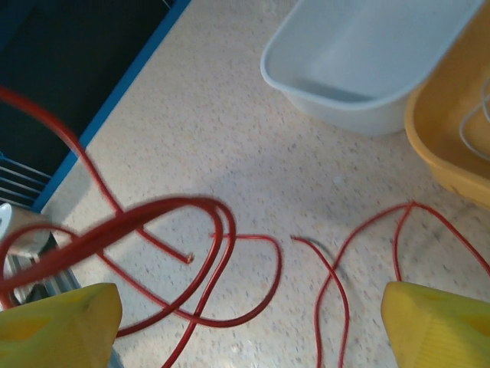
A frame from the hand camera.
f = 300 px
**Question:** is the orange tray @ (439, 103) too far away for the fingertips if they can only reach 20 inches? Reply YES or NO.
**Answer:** NO.

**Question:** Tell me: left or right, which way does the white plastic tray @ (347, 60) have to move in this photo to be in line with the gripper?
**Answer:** Left.

